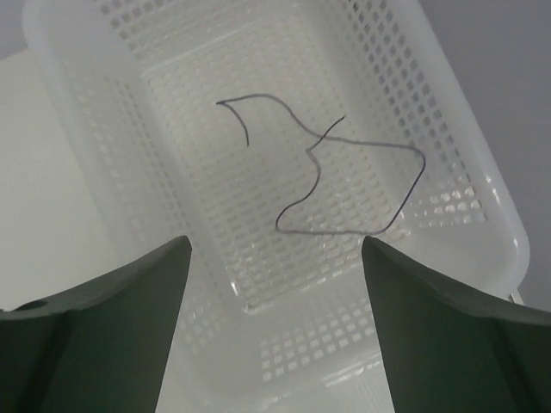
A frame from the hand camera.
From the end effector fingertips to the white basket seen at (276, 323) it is 17.5 centimetres.
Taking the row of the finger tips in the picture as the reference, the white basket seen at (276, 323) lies below it.
